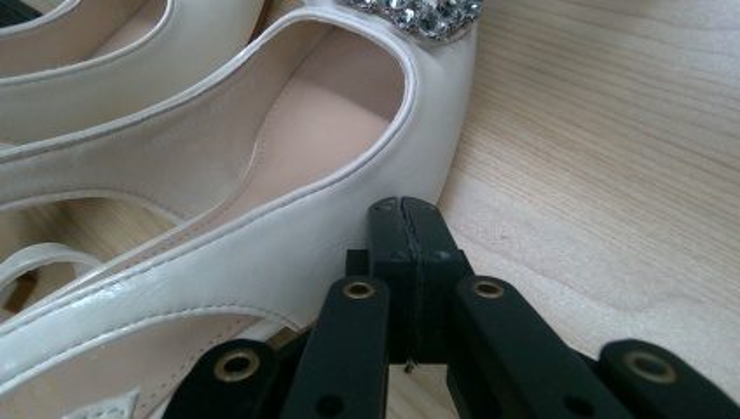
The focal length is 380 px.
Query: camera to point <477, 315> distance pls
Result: 64 mm
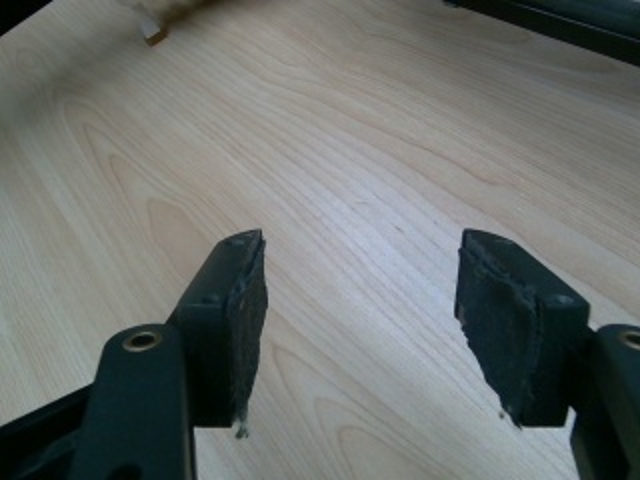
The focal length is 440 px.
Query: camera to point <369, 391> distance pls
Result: 178 mm
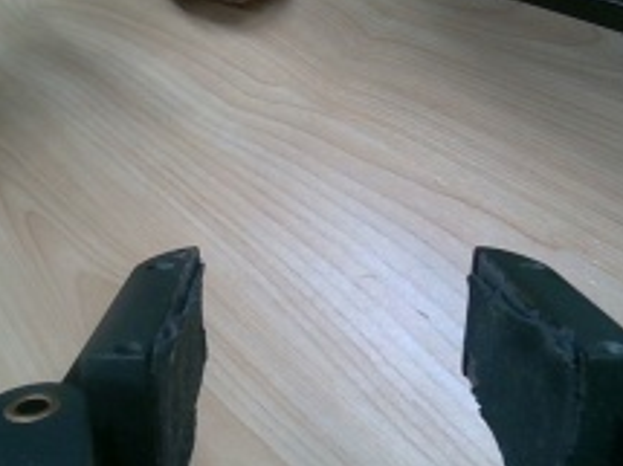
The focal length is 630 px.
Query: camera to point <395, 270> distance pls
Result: 232 mm
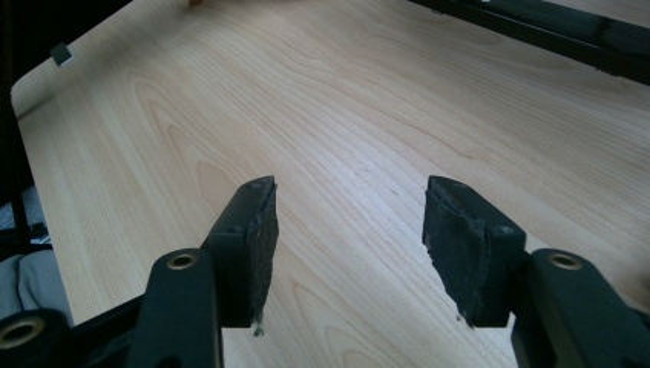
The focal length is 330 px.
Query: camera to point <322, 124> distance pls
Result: 246 mm
